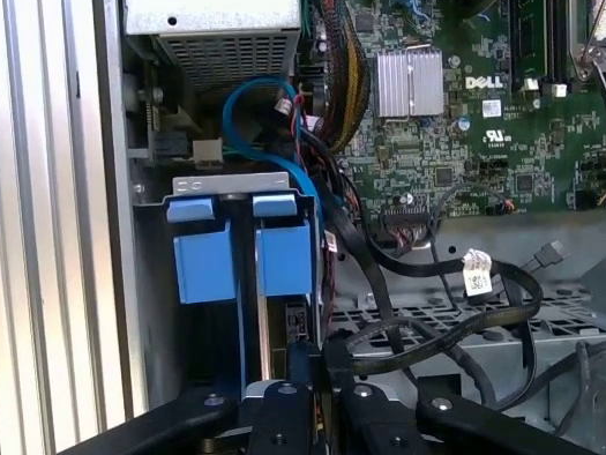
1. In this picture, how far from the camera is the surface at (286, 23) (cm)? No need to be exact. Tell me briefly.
16 centimeters, roughly.
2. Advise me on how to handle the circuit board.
Switch off the power, ground yourself first, and avoid touching its components.
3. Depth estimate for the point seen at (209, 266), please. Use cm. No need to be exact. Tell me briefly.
Around 17 centimeters.
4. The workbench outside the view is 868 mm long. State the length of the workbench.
868 mm
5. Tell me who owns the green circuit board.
The photo can't show who owns the circuit board.
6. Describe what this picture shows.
It shows the inside of an open computer case from above, with a green circuit board, bundles of cables, blue plastic parts and a black gripper at the bottom edge.
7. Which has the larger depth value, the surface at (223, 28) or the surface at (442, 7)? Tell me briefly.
The surface at (442, 7) sits farther back.
